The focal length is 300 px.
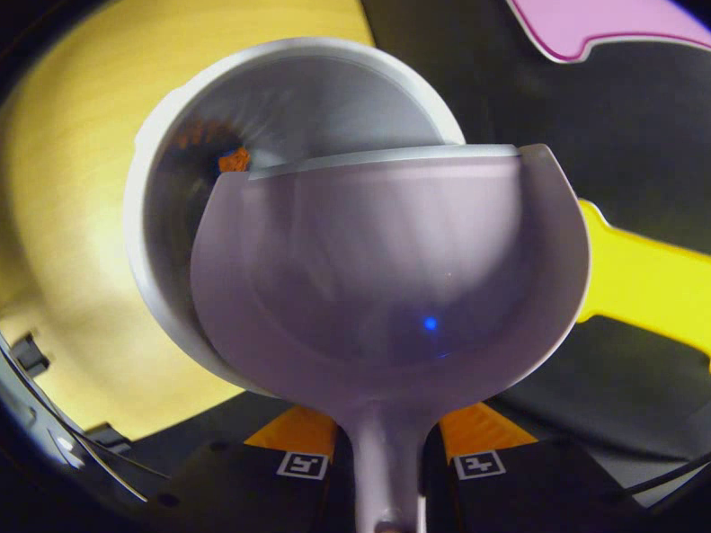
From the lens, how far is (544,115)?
0.24 m

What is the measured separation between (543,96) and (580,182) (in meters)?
0.13

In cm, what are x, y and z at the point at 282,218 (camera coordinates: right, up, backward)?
(-4.2, 3.1, -16.0)

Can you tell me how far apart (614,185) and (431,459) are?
0.34m

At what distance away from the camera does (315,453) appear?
0.08m

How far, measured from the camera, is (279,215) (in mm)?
160

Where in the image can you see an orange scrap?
(232, 162)

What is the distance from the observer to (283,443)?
0.275 feet

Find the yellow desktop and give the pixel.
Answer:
[72,197]

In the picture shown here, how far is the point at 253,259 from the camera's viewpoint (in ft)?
0.53

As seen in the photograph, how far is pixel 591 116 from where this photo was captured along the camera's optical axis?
192mm

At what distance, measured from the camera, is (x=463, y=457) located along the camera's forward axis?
0.07 m

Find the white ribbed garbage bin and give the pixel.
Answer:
[173,134]

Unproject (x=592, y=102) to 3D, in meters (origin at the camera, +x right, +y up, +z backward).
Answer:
(0.253, 0.205, -0.181)

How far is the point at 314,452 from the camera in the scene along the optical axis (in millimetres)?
79

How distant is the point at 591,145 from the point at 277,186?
32.5 cm

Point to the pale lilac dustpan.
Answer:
(387, 288)
